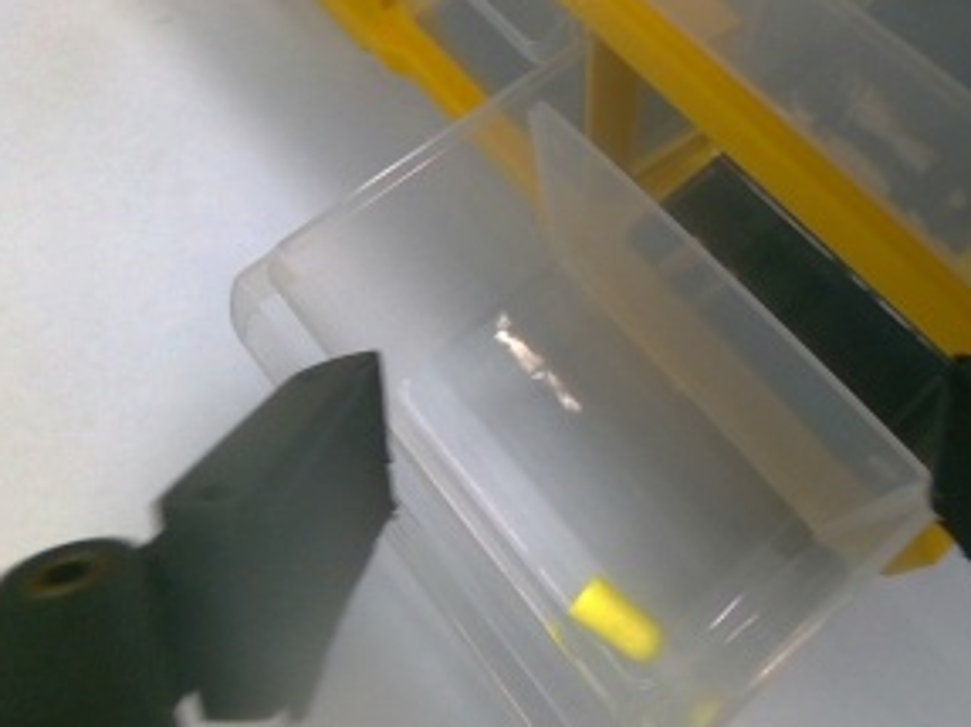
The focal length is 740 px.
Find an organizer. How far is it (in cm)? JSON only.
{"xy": [661, 491], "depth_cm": 22.6}
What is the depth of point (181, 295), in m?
0.253
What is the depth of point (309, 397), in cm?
8.4
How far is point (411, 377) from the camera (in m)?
0.241
